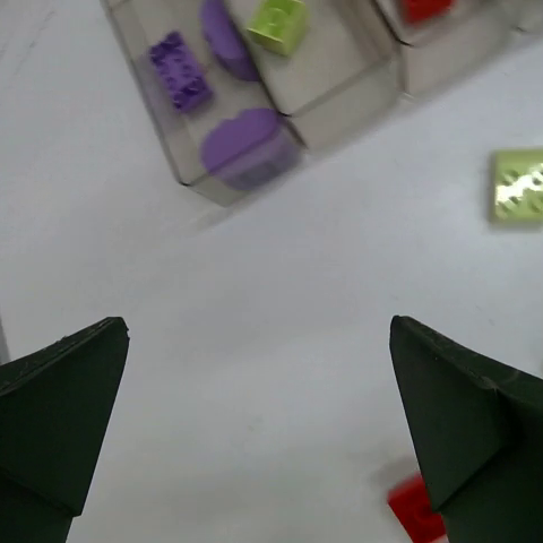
Taking the top-left corner as the origin, which would have the minimum y pixel coordinate, the purple lego at (174, 62) or the red lego at (408, 500)?
Answer: The purple lego.
Working left-to-right across the frame, which of the red lego at (408, 500) and the purple lego at (174, 62) gets handled last, the purple lego at (174, 62) or the red lego at (408, 500)?
Answer: The red lego.
If the purple lego at (174, 62) were knocked directly away from the red lego at (408, 500), would it slide toward the right or left edge of the picture?
Answer: Left.
Suppose a haze effect is added that grows stronger toward the bottom of the picture; which of the purple lego at (174, 62) or the red lego at (408, 500) looks hazier?
Answer: The red lego.
